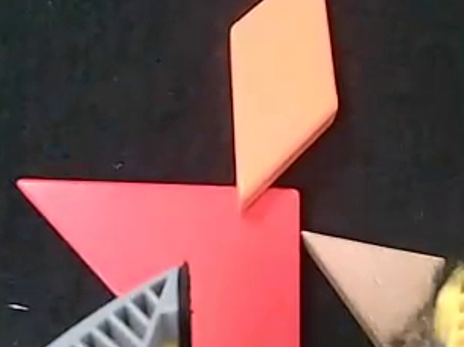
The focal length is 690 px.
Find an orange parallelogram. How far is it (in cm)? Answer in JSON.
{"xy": [283, 78], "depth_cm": 17.6}
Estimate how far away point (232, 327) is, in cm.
16.3
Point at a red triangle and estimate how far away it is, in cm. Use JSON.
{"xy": [209, 253], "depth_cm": 16.7}
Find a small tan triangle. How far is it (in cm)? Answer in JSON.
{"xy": [378, 282], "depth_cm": 16.6}
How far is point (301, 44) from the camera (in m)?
0.179
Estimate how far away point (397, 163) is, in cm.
17.7
